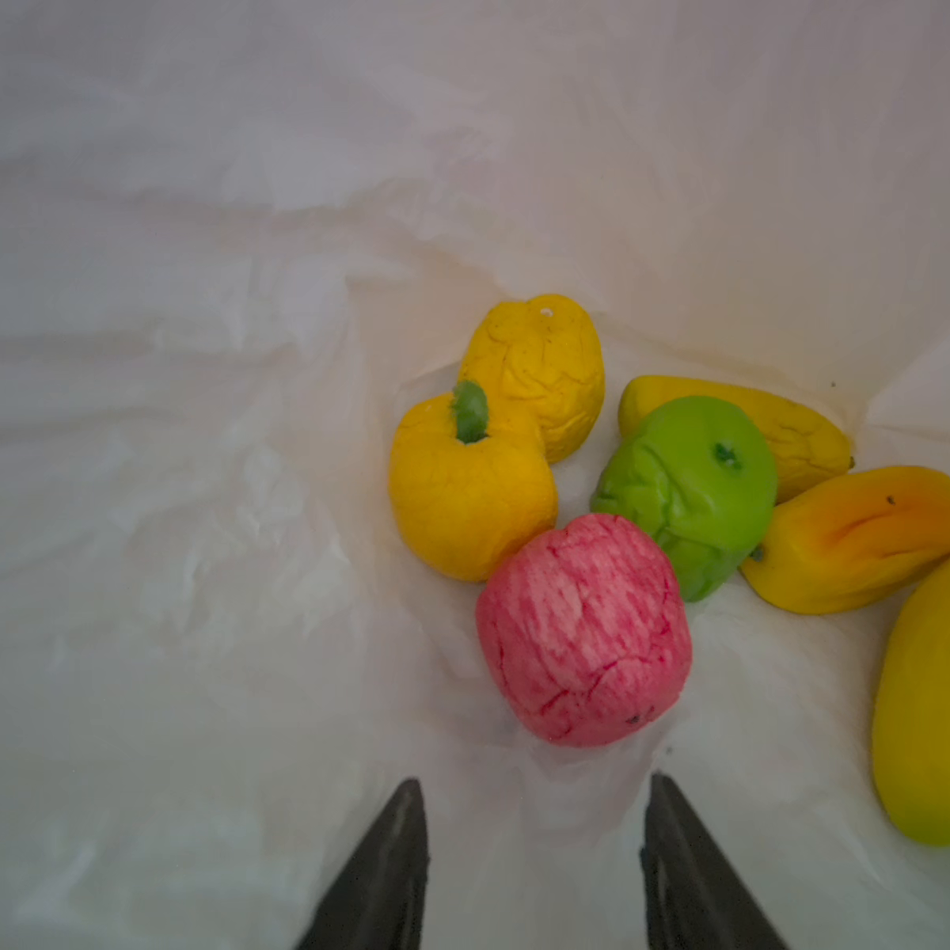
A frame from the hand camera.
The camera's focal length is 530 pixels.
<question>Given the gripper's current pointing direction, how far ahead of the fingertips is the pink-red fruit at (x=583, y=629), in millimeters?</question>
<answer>51 millimeters</answer>
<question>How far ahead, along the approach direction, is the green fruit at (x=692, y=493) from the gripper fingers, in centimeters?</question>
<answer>10.1 centimeters</answer>
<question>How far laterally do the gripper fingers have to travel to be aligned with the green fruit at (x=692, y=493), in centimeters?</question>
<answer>right by 5.2 centimeters</answer>
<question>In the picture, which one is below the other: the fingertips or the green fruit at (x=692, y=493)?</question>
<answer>the fingertips</answer>
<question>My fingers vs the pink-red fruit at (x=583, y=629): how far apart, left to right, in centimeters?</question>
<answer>right by 1.2 centimeters</answer>
